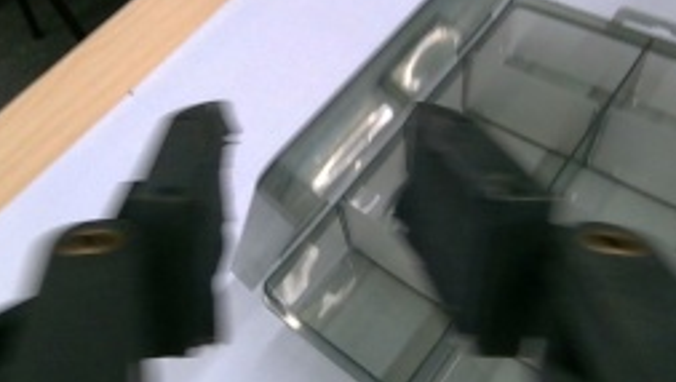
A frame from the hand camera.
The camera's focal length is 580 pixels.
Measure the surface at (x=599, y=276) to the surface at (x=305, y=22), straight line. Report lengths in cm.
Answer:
Approx. 31.6 cm
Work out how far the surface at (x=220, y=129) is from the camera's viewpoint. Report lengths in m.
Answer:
Approx. 0.104 m
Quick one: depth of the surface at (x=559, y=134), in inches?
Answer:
Approx. 11.0 in
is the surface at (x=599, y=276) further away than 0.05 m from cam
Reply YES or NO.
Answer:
YES
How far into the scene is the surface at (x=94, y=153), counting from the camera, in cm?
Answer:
Approx. 33.0 cm
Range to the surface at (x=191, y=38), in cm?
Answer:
Approx. 36.8 cm
